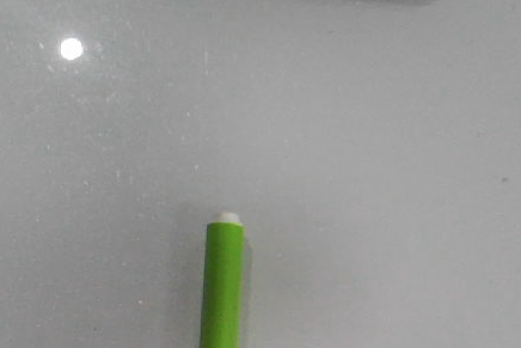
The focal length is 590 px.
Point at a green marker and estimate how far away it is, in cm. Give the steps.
Location: (221, 291)
Edges: (201, 330), (238, 332)
Size in pixels = √((238 − 201)² + (332 − 330)²) = 37 px
Physical size ≈ 1.5 cm
Depth = focal length × physical size / size in pixels = 590 × 1.5 / 37 = 23.9 cm
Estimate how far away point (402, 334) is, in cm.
25.2
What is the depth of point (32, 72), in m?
0.27
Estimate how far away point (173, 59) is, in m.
0.27
